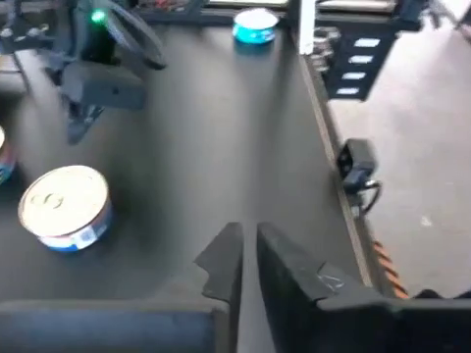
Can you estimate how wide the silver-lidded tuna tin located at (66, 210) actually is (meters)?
0.086 m or so.

